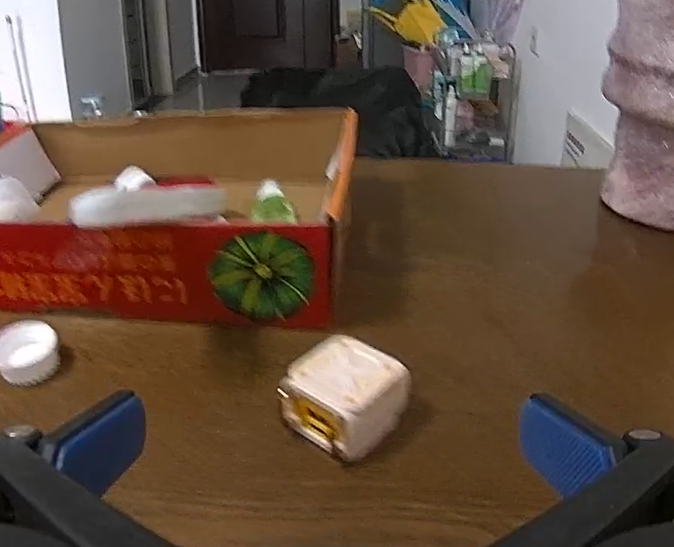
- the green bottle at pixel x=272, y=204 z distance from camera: 42 cm
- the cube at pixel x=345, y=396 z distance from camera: 24 cm
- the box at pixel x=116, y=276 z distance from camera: 32 cm
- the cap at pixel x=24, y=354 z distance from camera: 29 cm
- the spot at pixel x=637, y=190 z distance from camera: 45 cm
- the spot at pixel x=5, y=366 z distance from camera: 28 cm
